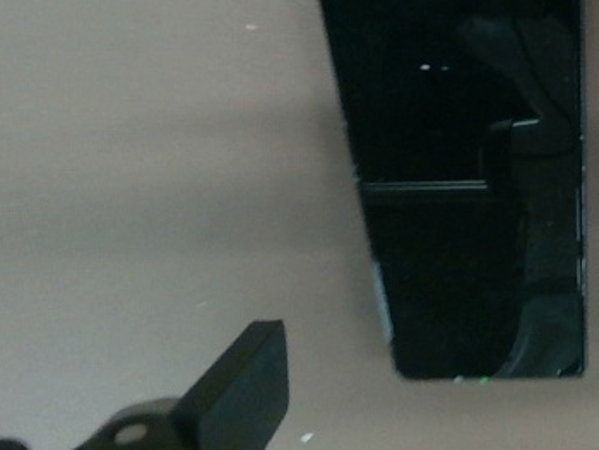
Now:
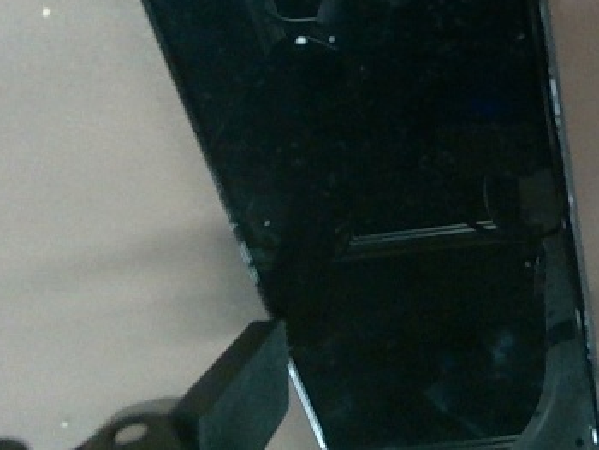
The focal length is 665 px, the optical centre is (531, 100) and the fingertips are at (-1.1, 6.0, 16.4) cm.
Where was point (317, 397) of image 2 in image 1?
[392, 299]
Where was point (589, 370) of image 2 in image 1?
[580, 306]
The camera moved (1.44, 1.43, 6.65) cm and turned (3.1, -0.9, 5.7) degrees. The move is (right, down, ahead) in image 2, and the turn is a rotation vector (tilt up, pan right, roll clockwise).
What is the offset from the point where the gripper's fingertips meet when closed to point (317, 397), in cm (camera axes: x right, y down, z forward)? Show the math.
In image 1: (392, 299)
Lens distortion: small
With the camera's turn undone = (392, 299) rotated by (-3.1, 0.9, -5.7) degrees = (423, 351)
Shift in x = 423 - 317 = 106 px
Pixels from centre = 423 - 531 = -108 px
Depth = (focal length · move right - pixels from centre · move ahead) / shift = (665 · 1.44 - (-108) · 6.65) / 106 = (957.6 - (-718.2)) / 106 = 1675.8 / 106 = 15.8 cm
Right of the camera = (x - centre x) · depth / focal length = (317 - 531) · 15.8 / 665 = -5.1 cm
Down from the camera = (y - centre y) · depth / focal length = (397 - 100) · 15.8 / 665 = 7.1 cm
From the fingertips = (right, down, depth) - fingertips = (-5.1, 7.1, 15.8) - (-1.1, 6.0, 16.4) = (-4.0, 1.1, -0.6) cm
Between the fingers? maybe
